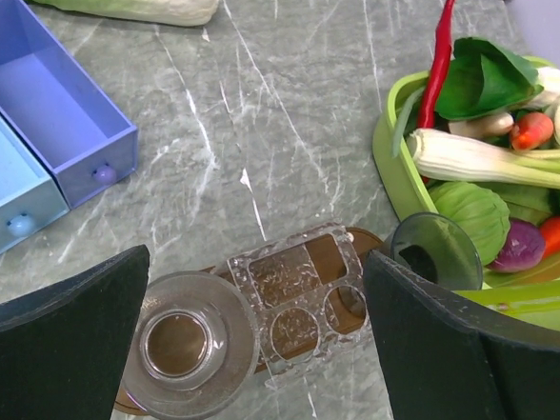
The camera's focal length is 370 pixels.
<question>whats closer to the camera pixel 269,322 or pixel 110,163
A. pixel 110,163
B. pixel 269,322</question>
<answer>B</answer>
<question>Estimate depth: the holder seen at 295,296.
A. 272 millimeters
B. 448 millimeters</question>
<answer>A</answer>
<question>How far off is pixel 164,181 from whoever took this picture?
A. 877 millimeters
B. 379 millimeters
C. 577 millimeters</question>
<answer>B</answer>
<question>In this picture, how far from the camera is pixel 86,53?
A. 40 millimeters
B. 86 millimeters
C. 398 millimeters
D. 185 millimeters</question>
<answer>C</answer>
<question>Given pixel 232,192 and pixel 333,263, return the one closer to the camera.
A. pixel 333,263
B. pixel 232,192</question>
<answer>A</answer>
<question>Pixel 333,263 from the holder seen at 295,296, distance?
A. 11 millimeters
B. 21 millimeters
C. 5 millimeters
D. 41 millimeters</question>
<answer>D</answer>
